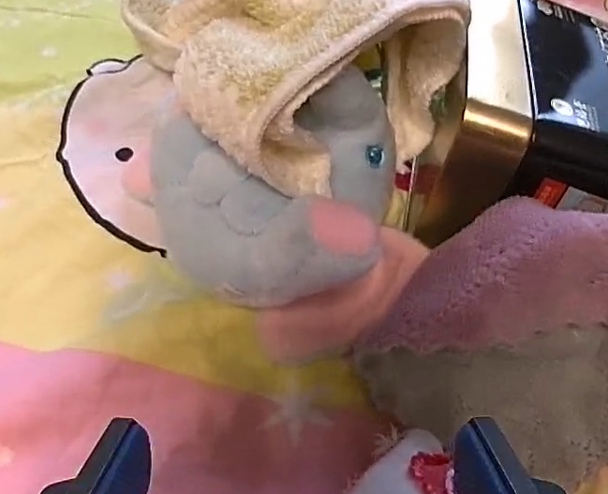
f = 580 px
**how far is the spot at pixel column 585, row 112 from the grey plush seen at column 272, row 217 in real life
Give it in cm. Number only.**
12.1

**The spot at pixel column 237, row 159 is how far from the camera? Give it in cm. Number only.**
16.7

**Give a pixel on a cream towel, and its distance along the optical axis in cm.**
column 310, row 9, 18.3 centimeters

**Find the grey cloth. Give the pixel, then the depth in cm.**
column 545, row 396, 17.7 centimeters

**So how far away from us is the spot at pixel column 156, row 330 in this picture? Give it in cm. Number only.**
20.6

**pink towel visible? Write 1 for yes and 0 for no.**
1

